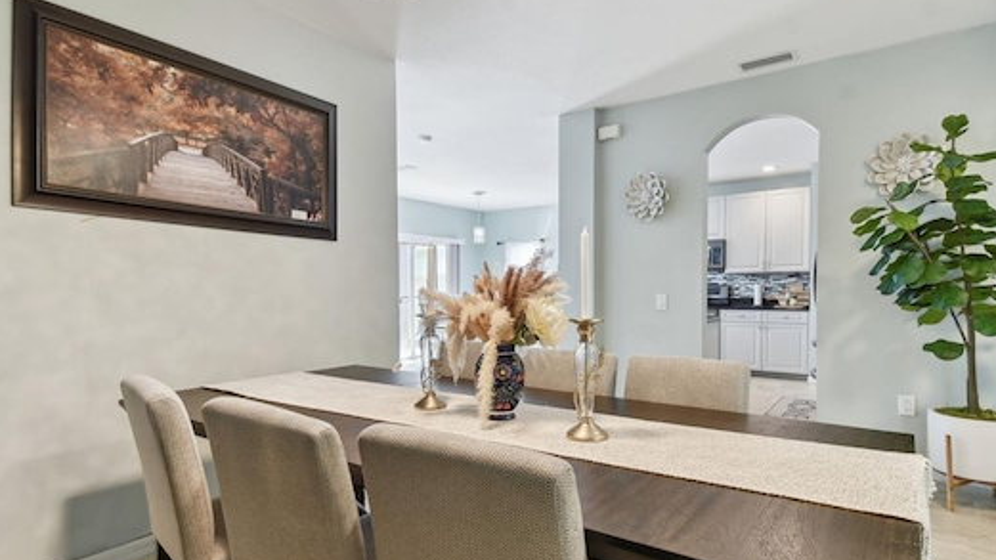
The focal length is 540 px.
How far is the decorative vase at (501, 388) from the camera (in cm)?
153.0
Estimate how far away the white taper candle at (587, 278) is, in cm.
132.5
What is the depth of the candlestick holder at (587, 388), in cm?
135.9
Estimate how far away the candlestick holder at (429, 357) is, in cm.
171.5
